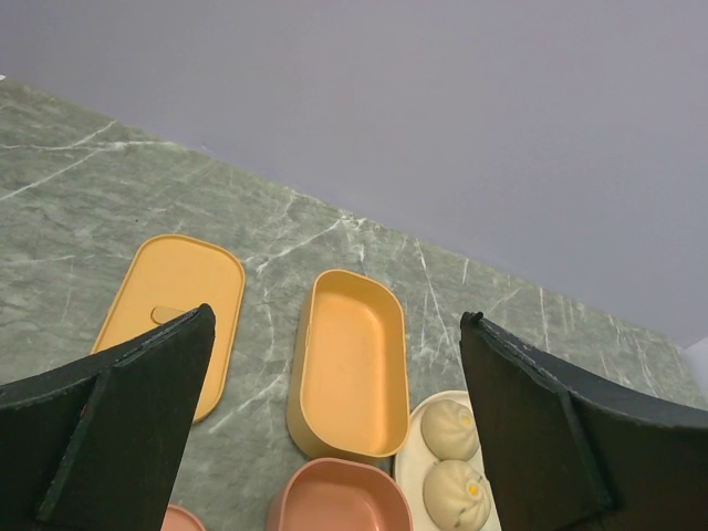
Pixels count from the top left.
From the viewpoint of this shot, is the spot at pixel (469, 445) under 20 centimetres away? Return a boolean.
false
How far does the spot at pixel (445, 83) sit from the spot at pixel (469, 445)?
Approximately 384 millimetres.
